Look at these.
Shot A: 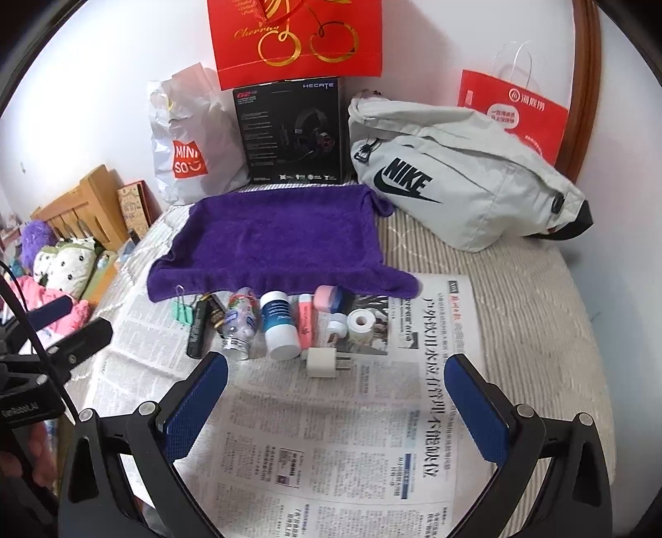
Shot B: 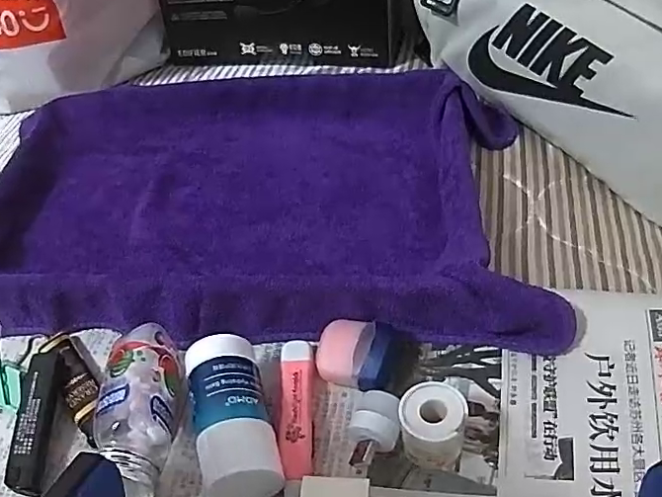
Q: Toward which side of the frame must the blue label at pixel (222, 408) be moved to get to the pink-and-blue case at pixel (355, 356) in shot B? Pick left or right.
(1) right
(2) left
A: (1)
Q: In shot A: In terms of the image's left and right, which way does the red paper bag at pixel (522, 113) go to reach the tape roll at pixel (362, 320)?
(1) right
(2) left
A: (2)
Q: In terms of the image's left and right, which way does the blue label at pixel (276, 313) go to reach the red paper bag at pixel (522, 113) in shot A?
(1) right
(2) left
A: (1)
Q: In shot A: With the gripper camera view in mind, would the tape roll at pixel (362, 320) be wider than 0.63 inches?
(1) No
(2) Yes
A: (2)
